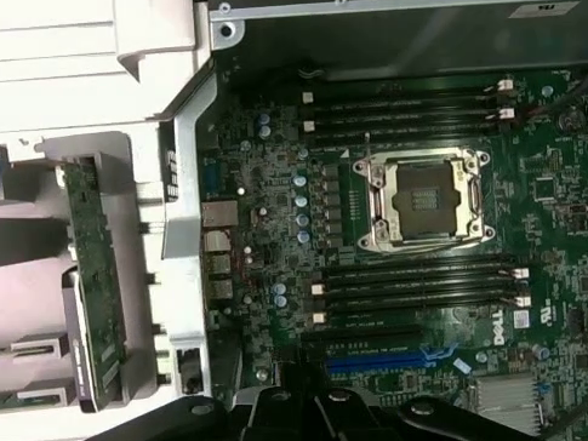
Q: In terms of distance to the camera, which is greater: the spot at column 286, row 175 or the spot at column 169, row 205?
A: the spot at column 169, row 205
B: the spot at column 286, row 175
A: B: the spot at column 286, row 175
